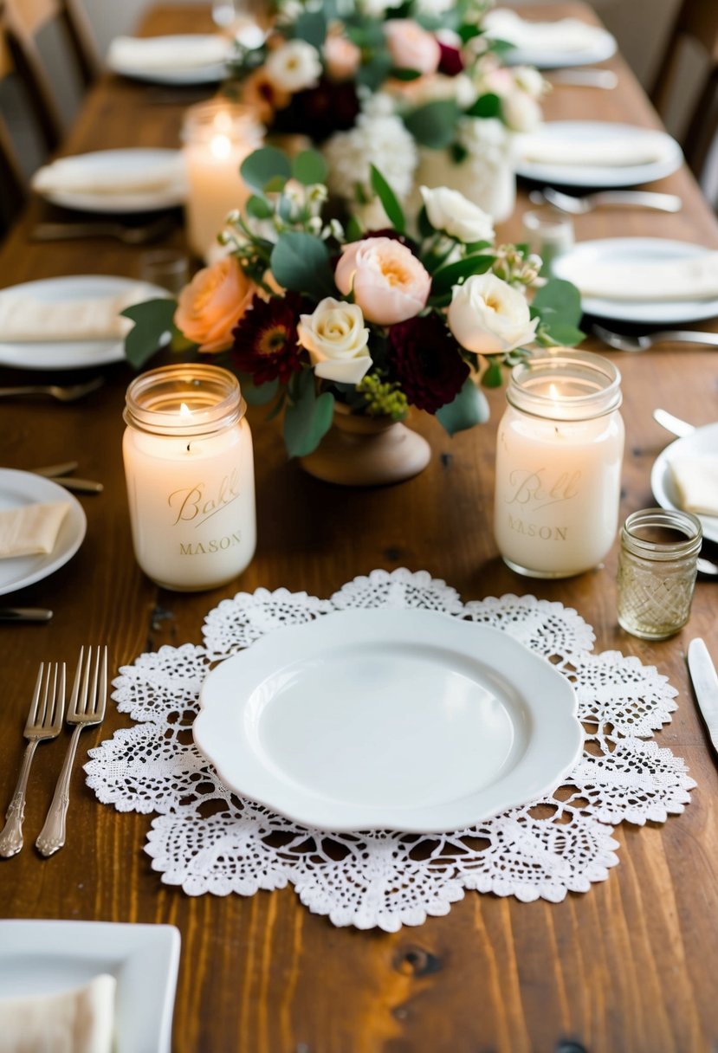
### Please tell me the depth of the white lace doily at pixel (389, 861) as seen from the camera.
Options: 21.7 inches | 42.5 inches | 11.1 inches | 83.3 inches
42.5 inches

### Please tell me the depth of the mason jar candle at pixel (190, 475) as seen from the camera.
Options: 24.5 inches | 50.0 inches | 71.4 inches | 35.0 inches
50.0 inches

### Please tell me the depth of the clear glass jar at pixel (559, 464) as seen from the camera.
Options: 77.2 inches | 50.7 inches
50.7 inches

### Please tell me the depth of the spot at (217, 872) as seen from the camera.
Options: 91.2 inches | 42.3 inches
42.3 inches

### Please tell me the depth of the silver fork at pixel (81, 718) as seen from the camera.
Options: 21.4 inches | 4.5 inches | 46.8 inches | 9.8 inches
46.8 inches

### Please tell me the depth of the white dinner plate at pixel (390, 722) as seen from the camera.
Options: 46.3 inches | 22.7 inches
46.3 inches

